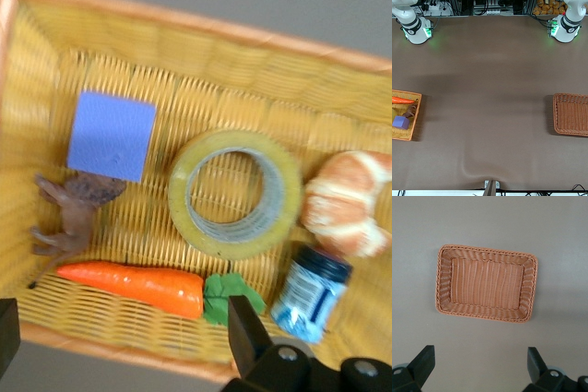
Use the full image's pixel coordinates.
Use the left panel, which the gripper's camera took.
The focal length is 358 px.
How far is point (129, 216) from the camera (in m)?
0.350
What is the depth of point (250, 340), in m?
0.115
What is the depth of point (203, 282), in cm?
33.4
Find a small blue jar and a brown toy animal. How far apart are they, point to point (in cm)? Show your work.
Small blue jar: at (309, 292), depth ≈ 31.4 cm
Brown toy animal: at (72, 212), depth ≈ 32.3 cm
Offset in the image plane ≈ 22.3 cm
Depth offset = 32.3 - 31.4 = 0.9 cm
Straight-line distance = sqrt(offset in the image plane^2 + depth offset^2) = sqrt(22.3^2 + 0.9^2) = 22.3 cm
